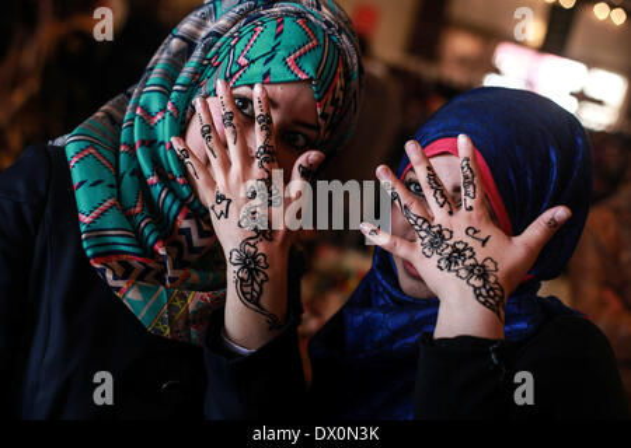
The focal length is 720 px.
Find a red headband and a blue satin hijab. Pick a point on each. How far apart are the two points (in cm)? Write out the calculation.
Red headband: pixel (483, 171), depth ≈ 74.9 cm
Blue satin hijab: pixel (525, 189), depth ≈ 75.1 cm
Difference in the image plane ≈ 4.8 cm
Depth difference = 75.1 − 74.9 = 0.2 cm
Distance = √(difference in the image plane² + depth difference²) = √(4.8² + 0.2²) = 4.8 cm
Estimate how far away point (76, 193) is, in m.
0.72
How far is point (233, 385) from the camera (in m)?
0.69
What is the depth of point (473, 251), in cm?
62.7
